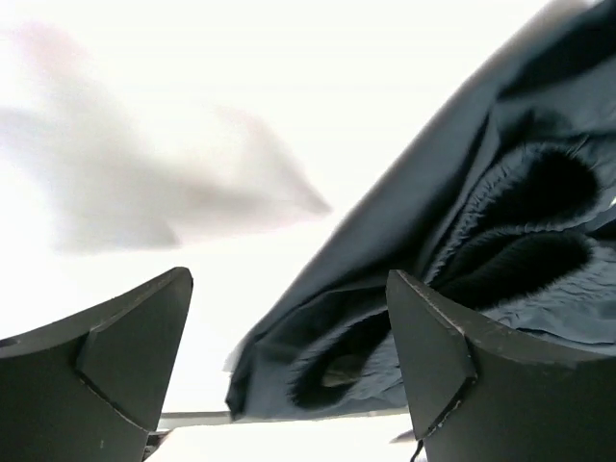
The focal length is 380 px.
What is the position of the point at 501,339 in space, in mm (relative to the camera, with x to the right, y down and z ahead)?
(42, 22, 79)

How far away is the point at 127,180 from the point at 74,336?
2.81 inches

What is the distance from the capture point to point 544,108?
0.497ft

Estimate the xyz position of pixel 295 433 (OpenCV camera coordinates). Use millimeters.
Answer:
(-6, 238, 449)

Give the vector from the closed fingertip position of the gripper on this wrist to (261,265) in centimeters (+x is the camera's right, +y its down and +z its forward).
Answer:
(-1.5, -0.1, 4.3)

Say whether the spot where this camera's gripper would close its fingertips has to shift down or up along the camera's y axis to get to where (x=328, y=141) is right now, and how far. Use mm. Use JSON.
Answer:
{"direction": "up", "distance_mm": 52}

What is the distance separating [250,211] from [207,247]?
0.095 ft

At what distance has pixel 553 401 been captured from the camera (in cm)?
5.3

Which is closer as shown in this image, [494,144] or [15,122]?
[15,122]

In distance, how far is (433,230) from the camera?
0.19 m

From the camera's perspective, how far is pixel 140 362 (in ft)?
0.35

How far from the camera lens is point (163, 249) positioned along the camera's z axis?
16.8 cm

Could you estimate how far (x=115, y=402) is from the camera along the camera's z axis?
9.3 centimetres

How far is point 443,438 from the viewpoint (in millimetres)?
92

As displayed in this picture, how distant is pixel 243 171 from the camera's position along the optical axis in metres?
0.15

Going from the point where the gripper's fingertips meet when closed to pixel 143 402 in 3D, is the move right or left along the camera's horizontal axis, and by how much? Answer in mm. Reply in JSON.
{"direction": "left", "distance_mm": 40}

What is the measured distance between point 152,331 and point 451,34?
0.443 feet

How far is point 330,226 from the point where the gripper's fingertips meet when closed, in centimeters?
4.3

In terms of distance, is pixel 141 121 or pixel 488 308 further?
pixel 488 308

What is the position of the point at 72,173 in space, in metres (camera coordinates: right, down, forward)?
(-0.079, -0.021, 0.129)

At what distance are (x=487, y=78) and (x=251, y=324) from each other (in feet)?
0.59

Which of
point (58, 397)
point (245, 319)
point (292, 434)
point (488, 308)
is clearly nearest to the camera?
point (58, 397)

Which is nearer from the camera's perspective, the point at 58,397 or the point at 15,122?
the point at 58,397

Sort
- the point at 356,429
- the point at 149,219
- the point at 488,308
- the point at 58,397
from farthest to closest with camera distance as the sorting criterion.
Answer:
the point at 356,429, the point at 488,308, the point at 149,219, the point at 58,397

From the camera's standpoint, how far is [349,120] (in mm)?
139

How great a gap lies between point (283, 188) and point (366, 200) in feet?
0.14
